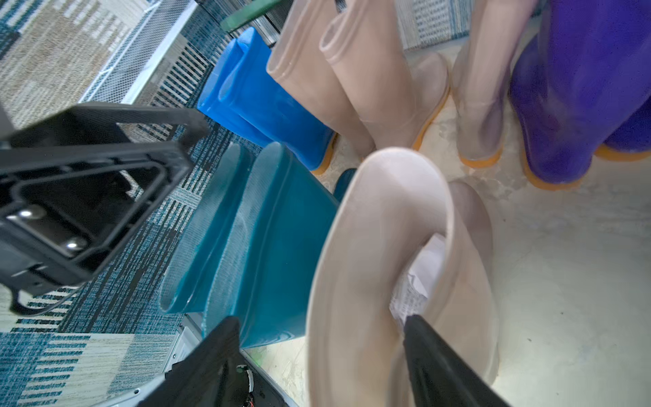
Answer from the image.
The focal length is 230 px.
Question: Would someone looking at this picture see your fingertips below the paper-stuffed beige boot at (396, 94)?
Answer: Yes.

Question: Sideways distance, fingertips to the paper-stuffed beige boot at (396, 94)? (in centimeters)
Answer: Right by 10.7 cm.

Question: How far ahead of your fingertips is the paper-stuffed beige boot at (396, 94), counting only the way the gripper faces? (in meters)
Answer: 0.304 m.

